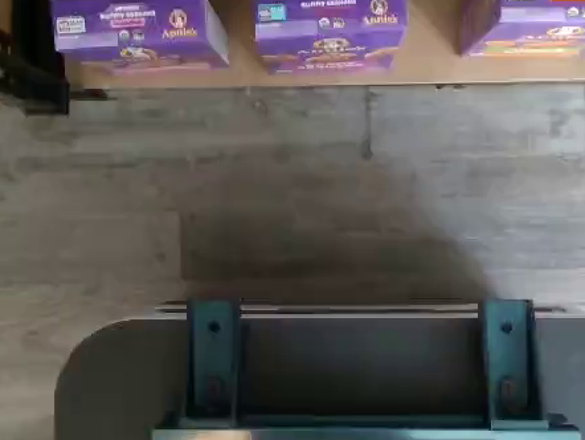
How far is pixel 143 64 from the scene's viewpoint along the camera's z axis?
0.846m

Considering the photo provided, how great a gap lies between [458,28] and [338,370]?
0.445m

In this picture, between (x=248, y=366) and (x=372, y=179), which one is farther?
(x=372, y=179)

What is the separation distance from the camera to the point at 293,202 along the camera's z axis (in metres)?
1.002

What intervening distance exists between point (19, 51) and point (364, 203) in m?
0.438

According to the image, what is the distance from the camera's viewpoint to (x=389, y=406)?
0.674 metres

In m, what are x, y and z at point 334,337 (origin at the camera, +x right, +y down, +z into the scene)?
(0.035, 0.099, 0.676)

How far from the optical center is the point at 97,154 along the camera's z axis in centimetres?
101.2

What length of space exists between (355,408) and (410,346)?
2.75 inches

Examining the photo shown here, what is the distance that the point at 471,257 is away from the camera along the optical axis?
0.994 meters

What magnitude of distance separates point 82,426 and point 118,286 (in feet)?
1.147

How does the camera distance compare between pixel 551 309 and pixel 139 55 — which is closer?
pixel 551 309

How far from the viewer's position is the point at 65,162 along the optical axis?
1.014 m

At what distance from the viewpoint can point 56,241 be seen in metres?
1.017

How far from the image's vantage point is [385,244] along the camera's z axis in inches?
39.32

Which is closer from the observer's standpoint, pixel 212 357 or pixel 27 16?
pixel 212 357

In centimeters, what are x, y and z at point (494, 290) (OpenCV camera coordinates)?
(25.2, 8.8, 99.5)

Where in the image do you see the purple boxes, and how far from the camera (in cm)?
(332, 29), 71.6 cm
